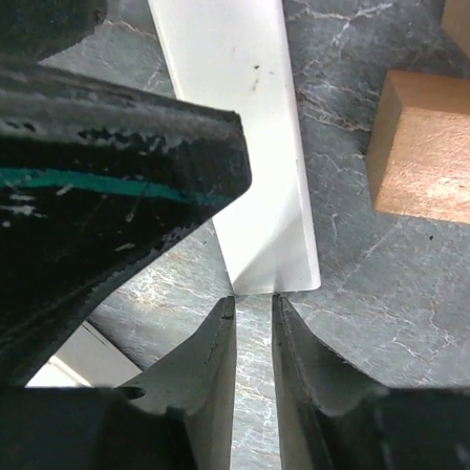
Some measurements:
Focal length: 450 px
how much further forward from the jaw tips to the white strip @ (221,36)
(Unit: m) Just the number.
0.020
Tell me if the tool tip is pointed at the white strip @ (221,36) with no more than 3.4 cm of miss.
no
